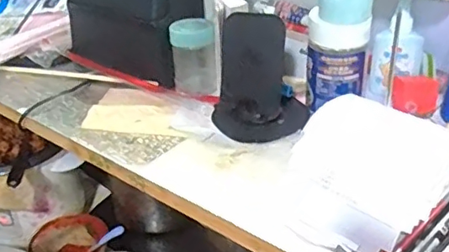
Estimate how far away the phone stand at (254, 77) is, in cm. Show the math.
Endpoints: (260, 13), (260, 143)
Real span ≈ 12.0 cm
Apparent span = 143 - 13 = 130 px
Focal length ≈ 560 px
Depth = focal length × real span / apparent span = 560 × 12.0 / 130 = 51.7 cm
